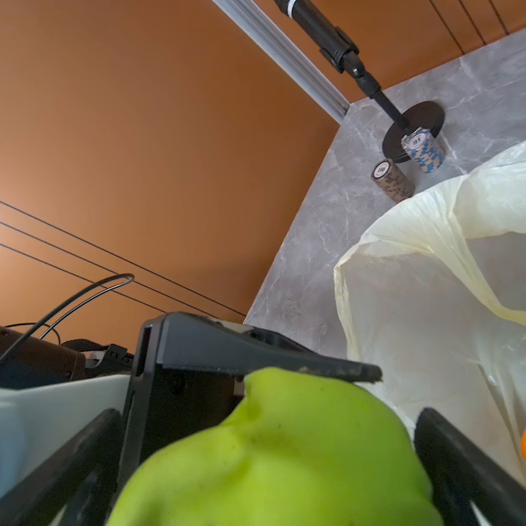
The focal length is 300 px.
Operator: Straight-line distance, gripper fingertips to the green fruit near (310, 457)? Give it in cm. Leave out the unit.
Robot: 2.8
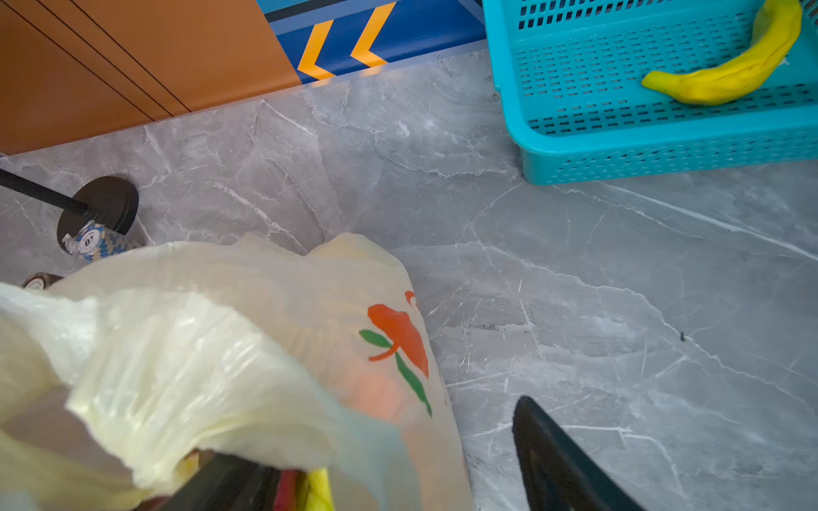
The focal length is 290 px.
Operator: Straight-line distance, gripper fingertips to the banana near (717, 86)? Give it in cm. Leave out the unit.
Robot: 39.7
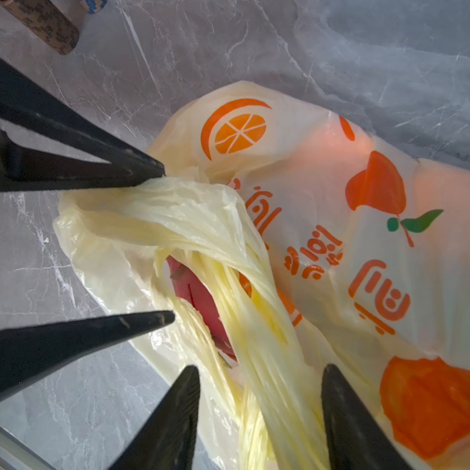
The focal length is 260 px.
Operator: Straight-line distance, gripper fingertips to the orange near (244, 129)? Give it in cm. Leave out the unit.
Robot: 13.0
